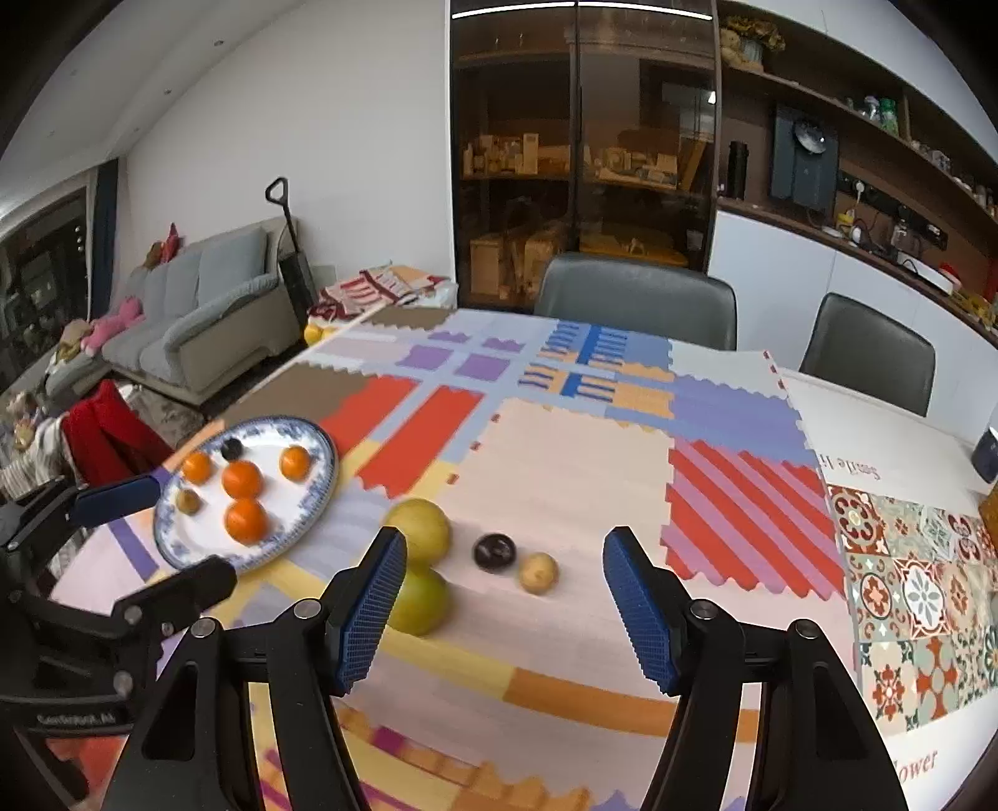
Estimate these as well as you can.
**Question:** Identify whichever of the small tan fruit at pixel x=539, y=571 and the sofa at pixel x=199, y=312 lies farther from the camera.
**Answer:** sofa

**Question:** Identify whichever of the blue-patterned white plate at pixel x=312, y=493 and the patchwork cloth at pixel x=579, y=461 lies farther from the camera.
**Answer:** patchwork cloth

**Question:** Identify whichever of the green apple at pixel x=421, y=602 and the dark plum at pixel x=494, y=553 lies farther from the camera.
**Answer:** dark plum

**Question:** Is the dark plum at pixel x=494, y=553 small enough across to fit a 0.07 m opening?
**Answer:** yep

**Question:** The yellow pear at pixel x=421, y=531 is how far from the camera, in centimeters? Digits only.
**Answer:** 24.3

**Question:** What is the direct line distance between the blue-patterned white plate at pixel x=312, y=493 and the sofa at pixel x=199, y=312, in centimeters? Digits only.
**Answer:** 171.3

